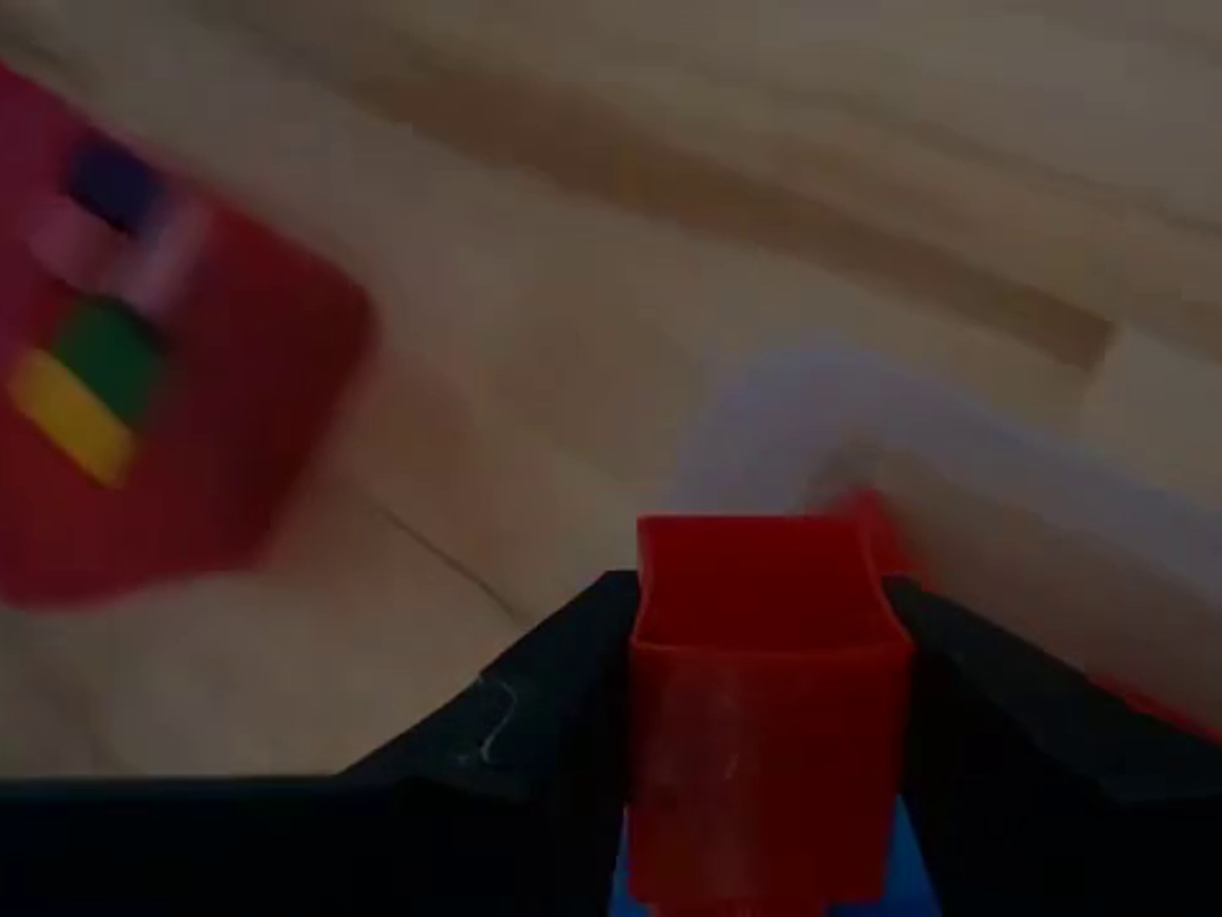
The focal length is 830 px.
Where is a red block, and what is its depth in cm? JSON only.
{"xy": [770, 742], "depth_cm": 8.3}
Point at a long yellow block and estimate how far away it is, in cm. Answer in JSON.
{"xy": [57, 403], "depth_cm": 30.1}
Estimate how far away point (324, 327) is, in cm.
25.1
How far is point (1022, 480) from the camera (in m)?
0.195
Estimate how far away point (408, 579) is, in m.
0.257
